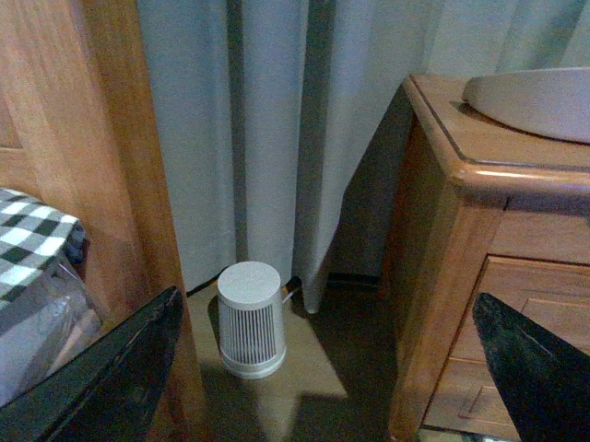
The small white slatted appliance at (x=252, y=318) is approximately 12.7 centimeters in width.
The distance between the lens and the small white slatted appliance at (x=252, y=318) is 66.7 centimeters.
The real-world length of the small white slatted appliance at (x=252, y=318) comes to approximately 23.5 centimeters.
